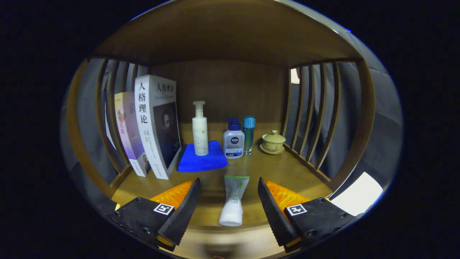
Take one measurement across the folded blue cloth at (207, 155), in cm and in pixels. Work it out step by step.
True size ≈ 12.0 cm
Edges: (180, 159), (223, 153)
Size in pixels = √((223 − 180)² + (159 − 153)²) = 43 px
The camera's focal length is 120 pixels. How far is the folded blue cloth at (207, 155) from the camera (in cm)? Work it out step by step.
Distance = focal length × true size ÷ size in pixels = 120 × 12.0 ÷ 43 = 33.5 cm
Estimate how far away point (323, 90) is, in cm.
21.9
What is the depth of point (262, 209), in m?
0.172
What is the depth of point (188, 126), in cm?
40.3
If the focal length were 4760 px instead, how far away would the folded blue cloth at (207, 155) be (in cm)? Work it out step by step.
Distance = focal length × true size ÷ size in pixels = 4760 × 12.0 ÷ 43 = 1328.4 cm
